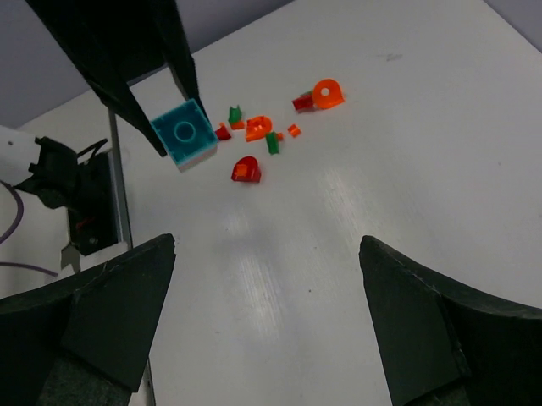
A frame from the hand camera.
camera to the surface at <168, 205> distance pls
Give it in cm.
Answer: It's about 56.7 cm away.
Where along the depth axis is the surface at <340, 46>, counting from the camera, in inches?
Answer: Looks like 23.4 in.
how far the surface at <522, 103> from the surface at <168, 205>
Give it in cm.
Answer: 55.9 cm
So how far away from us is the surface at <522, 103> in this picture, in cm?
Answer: About 46.1 cm.
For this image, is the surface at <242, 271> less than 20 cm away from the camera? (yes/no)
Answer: No
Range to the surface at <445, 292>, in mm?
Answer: I'd say 83 mm.
